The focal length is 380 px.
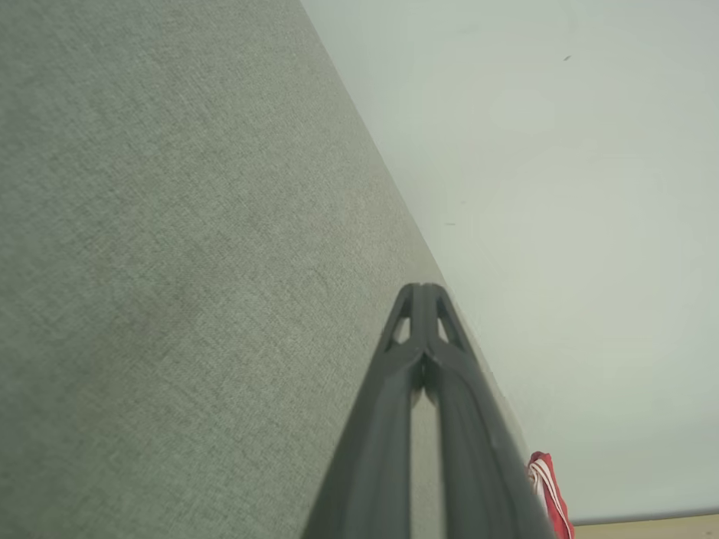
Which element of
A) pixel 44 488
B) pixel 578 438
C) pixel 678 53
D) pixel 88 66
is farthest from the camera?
pixel 578 438

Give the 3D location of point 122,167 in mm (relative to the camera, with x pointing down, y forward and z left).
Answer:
(-41, 162, 95)

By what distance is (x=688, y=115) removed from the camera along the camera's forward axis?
0.460 metres

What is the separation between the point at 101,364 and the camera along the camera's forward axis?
135mm

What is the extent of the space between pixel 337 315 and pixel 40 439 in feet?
0.517

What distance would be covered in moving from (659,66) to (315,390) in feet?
1.943

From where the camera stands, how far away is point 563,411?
81.2cm

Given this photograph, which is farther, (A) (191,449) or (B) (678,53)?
(B) (678,53)

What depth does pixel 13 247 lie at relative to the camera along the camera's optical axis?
0.125 meters

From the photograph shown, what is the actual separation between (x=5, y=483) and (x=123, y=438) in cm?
3.2

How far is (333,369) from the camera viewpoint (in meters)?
0.230

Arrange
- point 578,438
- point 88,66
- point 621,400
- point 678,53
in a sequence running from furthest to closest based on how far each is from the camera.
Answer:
point 578,438 > point 621,400 > point 678,53 > point 88,66

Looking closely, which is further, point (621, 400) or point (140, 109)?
point (621, 400)

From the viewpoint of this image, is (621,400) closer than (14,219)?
No

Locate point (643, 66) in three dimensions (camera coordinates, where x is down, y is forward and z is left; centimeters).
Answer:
(-27.5, 45.0, -37.9)

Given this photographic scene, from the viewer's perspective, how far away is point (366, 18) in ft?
1.650

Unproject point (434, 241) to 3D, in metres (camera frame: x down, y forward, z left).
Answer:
(-0.051, 0.660, -0.137)

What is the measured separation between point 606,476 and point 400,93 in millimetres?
1072

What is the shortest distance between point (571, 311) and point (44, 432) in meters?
0.752

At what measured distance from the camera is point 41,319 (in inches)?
4.96

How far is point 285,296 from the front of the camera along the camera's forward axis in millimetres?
214

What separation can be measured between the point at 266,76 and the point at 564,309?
0.644 m

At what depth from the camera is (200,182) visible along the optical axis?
191mm
